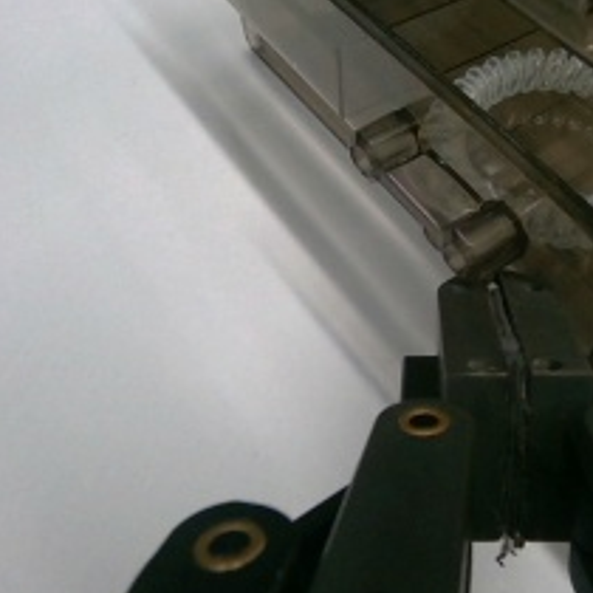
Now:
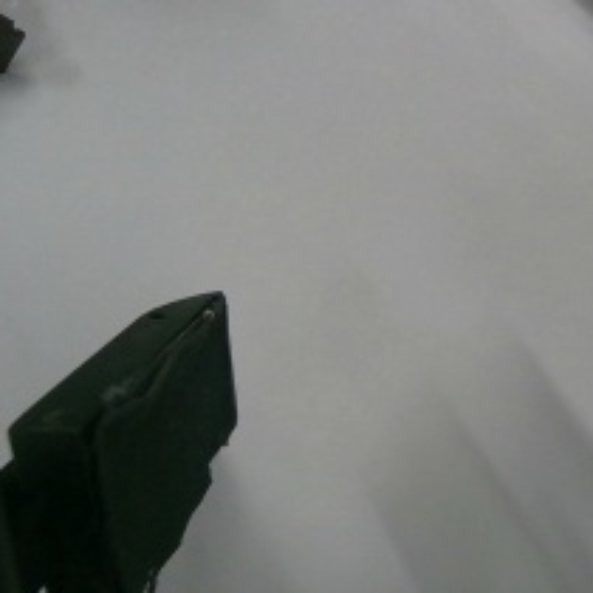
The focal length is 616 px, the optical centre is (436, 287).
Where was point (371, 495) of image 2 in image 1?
out of view
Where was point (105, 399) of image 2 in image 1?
on the gripper
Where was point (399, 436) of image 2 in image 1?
out of view
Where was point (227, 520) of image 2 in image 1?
out of view
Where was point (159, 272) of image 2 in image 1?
out of view
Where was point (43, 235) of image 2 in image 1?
out of view
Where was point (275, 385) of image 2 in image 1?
out of view
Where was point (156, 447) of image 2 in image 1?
on the gripper
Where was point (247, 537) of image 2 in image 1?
out of view
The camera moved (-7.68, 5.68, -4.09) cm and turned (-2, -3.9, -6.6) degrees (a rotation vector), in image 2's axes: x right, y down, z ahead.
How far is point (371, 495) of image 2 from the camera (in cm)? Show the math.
Same point in image 1: out of view, so can't triangulate
Depth ≈ 13.2 cm
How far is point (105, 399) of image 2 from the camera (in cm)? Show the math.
Same point in image 1: it moves with the camera, so can't triangulate
Depth ≈ 6.5 cm
